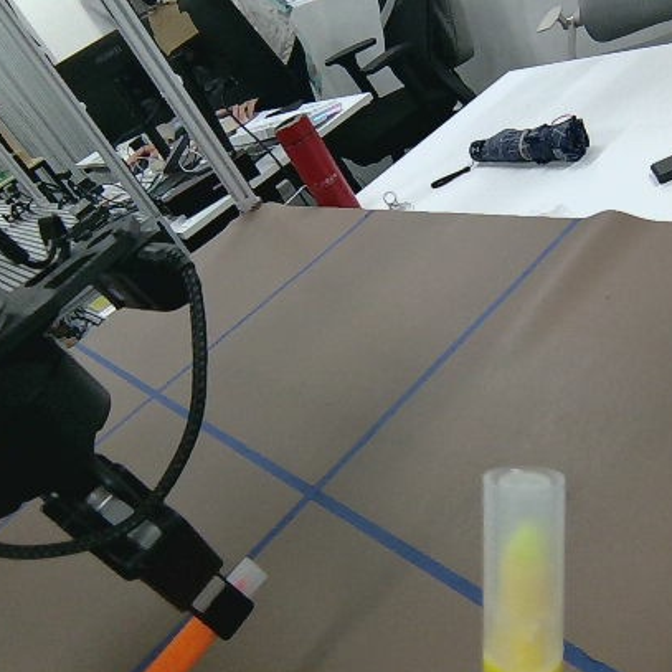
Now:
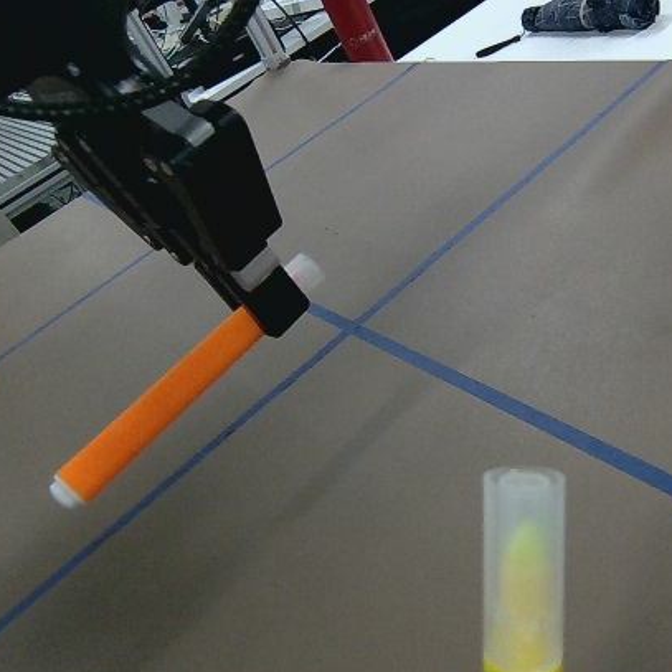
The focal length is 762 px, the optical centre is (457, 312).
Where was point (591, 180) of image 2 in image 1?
[514, 343]
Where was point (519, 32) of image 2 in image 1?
[468, 163]
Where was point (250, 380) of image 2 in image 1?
[226, 547]
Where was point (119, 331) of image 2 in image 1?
hidden
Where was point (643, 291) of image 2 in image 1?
[550, 457]
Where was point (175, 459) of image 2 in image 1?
[162, 628]
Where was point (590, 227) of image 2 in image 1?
[511, 391]
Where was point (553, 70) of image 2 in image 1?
[487, 224]
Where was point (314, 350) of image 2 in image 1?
[280, 516]
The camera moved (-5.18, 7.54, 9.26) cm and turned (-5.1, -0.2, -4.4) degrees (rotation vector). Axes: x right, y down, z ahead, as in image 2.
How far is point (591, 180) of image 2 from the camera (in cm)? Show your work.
Match in image 1: (514, 343)
Lens distortion: small
Without the rotation = (514, 343) rotated by (5.1, 0.2, 4.4) degrees = (517, 280)
Shift in y = 280 − 180 = 100 px
Pixels from centre = 280 − 312 = -32 px
Depth = (focal length × move down − pixels from centre × move ahead) ÷ shift = (762 × 7.54 − (-32) × 9.26) ÷ 100 = (5745.48 − (-296.32)) ÷ 100 = 6041.8 ÷ 100 = 60.4 cm
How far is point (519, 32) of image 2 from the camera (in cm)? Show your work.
Match in image 1: (468, 163)
Lens distortion: small
Without the rotation = (468, 163) rotated by (5.1, 0.2, 4.4) degrees = (485, 93)
Shift in y = 93 − 32 = 61 px
Pixels from centre = 93 − 312 = -219 px
Depth = (focal length × move down − pixels from centre × move ahead) ÷ shift = (762 × 7.54 − (-219) × 9.26) ÷ 61 = (5745.48 − (-2027.94)) ÷ 61 = 7773.42 ÷ 61 = 127.4 cm
